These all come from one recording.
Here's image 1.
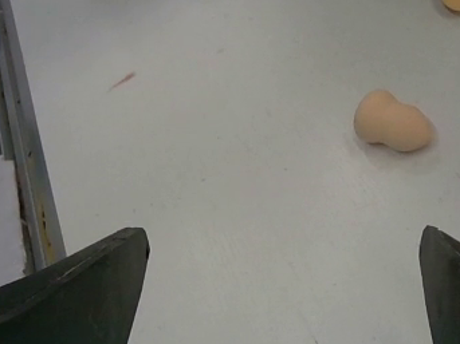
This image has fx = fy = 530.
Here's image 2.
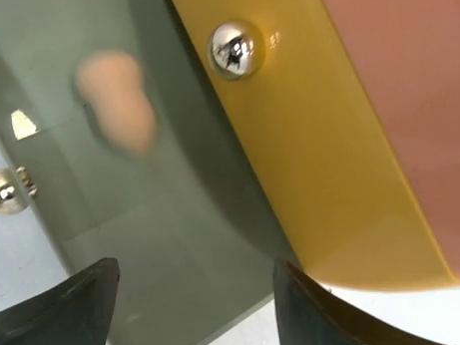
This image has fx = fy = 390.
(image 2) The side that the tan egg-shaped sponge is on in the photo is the left.
